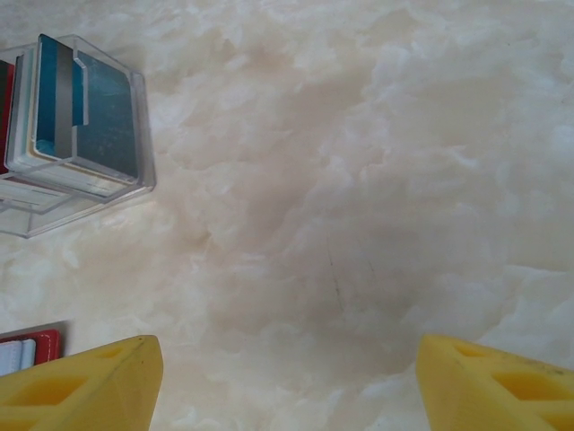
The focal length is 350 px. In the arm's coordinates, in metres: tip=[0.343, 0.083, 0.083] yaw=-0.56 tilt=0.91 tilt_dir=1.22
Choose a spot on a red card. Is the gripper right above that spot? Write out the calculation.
Red card: at (47, 338)
Going straight down, the gripper lands at: (330, 364)
Gap right in the image ≈ -0.149 m
Gap up in the image ≈ 0.014 m
Image right, in the arm's axes = (cos(yaw), sin(yaw)) = (cos(-0.56), sin(-0.56)) = (0.847, -0.531)
Image up, in the arm's axes = (-sin(yaw), cos(yaw)) = (0.531, 0.847)
Move = gap right * image right + gap up * image up = -0.149 * (0.847, -0.531) + 0.014 * (0.531, 0.847) = (-0.119, 0.091) m
New position = tip + move = (0.343, 0.083) + (-0.119, 0.091) = (0.224, 0.174) m
Length of the move = sqrt((-0.119)^2 + 0.091^2) = 0.150 m
Lined up (within 0.02 m)? 0.150 >= 0.02, so no
